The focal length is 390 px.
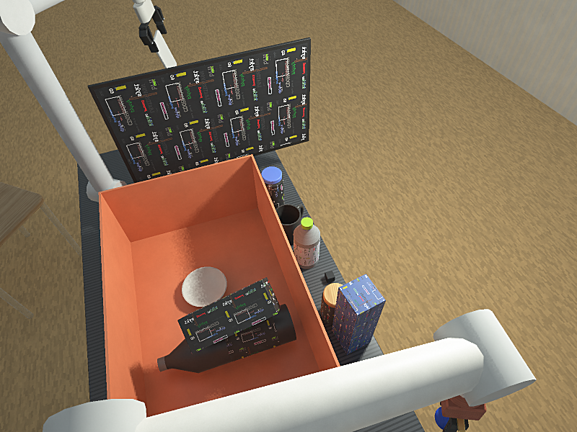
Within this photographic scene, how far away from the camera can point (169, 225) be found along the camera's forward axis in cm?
114.6

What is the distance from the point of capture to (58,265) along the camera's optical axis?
2.084m

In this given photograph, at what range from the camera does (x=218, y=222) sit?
1.182 metres

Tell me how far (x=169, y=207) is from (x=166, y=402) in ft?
1.630

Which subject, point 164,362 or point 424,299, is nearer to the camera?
point 164,362

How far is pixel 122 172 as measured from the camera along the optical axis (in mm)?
1333

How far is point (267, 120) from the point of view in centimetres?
110.9

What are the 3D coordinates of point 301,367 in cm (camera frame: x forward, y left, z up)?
(90.9, -2.9, -35.3)

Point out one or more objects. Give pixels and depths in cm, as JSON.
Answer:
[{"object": "jar", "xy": [274, 185], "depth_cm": 110.1}, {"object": "bowl", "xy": [204, 286], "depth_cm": 104.3}, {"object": "monitor", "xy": [209, 109], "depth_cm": 101.5}, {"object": "phone", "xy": [164, 51], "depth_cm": 121.9}]

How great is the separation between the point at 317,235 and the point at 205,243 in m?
0.348

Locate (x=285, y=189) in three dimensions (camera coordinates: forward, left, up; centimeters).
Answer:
(126.4, 0.8, 8.5)

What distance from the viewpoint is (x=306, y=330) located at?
3.083 ft

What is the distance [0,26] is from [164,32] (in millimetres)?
582

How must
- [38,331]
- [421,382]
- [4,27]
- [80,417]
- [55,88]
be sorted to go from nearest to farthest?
[80,417] → [421,382] → [4,27] → [55,88] → [38,331]

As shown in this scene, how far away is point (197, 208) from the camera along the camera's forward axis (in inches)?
44.46

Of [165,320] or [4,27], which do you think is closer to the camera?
[4,27]

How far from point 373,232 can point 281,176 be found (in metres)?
1.188

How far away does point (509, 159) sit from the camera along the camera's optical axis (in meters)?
2.495
